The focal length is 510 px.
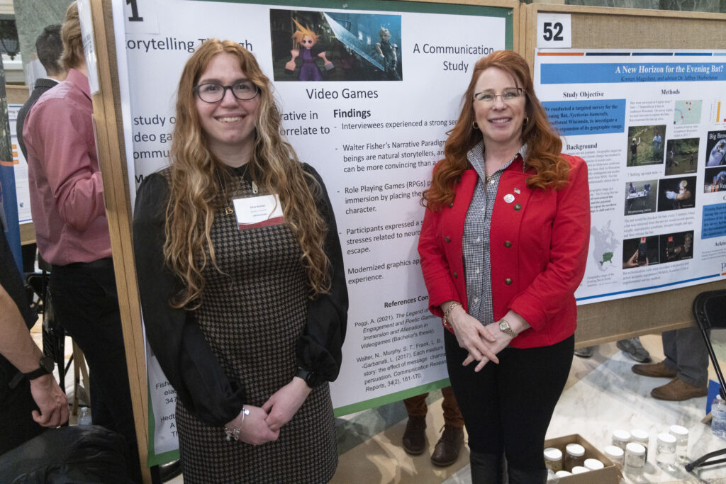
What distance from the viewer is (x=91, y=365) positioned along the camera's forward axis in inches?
77.0

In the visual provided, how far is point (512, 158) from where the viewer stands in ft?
5.46

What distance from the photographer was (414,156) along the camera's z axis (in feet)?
6.41

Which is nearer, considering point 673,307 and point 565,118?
point 565,118

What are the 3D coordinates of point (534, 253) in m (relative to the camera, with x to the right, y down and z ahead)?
(0.54, 0.04, 1.61)

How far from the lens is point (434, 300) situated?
1779mm

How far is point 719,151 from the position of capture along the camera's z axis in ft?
8.01

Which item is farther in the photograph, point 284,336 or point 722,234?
point 722,234

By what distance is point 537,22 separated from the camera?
2.05 metres

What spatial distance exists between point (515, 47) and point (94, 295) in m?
1.88

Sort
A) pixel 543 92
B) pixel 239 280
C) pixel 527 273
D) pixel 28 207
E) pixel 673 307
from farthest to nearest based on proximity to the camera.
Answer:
pixel 28 207 > pixel 673 307 > pixel 543 92 > pixel 527 273 > pixel 239 280

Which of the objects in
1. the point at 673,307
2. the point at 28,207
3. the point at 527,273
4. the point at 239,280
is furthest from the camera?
the point at 28,207

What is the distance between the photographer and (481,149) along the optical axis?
5.80 ft

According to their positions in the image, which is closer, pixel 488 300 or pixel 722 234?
pixel 488 300

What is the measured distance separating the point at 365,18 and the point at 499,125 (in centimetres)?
60

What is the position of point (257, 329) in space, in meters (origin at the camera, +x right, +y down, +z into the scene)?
(-0.28, 0.23, 1.33)

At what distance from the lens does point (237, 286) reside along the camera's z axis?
130 centimetres

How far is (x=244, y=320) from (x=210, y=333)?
0.09 m

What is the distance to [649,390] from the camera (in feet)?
10.9

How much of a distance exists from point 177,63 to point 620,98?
181 centimetres

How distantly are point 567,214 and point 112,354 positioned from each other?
5.52 feet

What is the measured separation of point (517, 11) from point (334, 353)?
5.00ft

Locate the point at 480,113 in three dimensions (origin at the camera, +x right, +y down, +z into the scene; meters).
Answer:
(0.39, -0.43, 1.70)
